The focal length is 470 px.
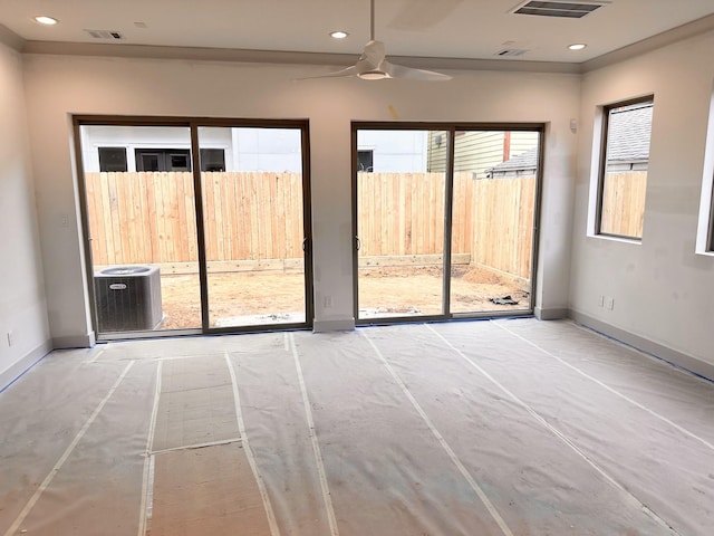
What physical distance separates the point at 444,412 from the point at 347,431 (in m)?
0.69

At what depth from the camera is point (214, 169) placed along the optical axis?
4.71 metres

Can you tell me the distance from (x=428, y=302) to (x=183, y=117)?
3.28m

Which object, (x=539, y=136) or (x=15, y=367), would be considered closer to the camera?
(x=15, y=367)

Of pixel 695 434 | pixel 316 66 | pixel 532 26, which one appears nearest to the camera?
pixel 695 434

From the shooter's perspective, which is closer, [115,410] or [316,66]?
[115,410]

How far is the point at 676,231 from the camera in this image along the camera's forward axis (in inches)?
155

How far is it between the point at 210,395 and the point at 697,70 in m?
4.50

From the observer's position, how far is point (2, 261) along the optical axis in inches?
144

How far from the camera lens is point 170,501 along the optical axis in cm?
228

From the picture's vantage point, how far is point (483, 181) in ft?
18.6

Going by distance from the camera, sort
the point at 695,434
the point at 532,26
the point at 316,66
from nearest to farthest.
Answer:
the point at 695,434 < the point at 532,26 < the point at 316,66

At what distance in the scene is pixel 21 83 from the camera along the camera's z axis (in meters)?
4.05

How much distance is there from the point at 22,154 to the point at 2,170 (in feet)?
1.25

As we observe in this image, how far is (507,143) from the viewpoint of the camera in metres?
5.73

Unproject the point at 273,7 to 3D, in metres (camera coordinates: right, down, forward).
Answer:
(-0.58, -1.83, 3.31)

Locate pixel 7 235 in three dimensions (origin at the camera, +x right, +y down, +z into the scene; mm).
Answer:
(-2780, -262, 3748)

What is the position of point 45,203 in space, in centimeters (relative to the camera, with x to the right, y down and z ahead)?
(-282, -58, 427)

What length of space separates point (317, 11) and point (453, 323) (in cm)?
336

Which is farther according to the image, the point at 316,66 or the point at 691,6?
the point at 316,66

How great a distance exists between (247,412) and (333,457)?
82cm

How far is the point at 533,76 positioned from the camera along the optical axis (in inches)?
195

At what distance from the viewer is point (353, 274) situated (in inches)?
197
